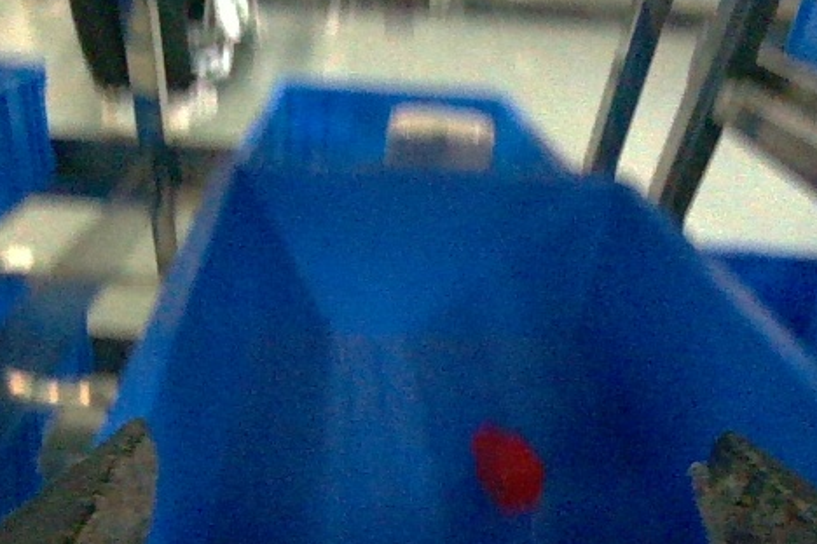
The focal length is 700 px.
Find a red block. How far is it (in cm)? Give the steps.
Position in the image: (505, 468)
Endpoints: (478, 428), (534, 506)
Apparent size = sqrt((534 - 478)^2 + (506 - 428)^2) = 96 px
Physical size ≈ 6.6 cm
Distance from the camera = focal length * physical size / apparent size = 700 * 6.6 / 96 = 48.1 cm
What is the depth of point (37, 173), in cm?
98.1
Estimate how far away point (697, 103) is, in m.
0.943
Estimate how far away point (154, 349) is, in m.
0.341
